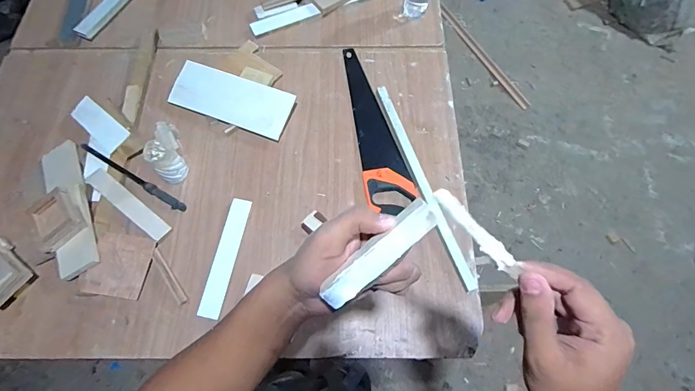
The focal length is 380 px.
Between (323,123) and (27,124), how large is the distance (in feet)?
2.546

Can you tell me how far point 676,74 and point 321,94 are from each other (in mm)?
2063

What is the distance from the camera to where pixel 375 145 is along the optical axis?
2.978ft

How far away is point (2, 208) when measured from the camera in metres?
0.901

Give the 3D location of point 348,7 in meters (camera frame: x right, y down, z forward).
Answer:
(0.003, -0.549, 1.094)

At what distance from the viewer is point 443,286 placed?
78.8cm

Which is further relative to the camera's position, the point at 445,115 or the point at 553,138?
the point at 553,138

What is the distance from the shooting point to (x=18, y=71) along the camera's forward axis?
1.060m

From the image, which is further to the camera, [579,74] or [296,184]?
[579,74]

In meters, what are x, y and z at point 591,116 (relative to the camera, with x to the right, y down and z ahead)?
(1.204, -0.387, 1.853)

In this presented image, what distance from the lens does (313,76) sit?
1.012m

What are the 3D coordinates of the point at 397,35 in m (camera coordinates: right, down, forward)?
(0.144, -0.458, 1.073)

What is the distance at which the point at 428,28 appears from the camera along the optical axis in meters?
1.073

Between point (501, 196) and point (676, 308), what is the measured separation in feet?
2.622

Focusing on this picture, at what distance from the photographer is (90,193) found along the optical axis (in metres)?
0.877

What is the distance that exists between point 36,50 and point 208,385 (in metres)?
1.222

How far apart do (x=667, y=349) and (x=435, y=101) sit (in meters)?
1.327

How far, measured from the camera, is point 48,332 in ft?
2.593

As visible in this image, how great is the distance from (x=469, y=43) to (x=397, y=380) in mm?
1705

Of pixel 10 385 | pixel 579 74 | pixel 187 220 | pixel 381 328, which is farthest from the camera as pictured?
pixel 579 74

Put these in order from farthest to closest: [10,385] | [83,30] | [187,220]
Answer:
[10,385]
[83,30]
[187,220]

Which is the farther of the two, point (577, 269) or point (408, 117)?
point (577, 269)

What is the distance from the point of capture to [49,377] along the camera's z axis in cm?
146.0
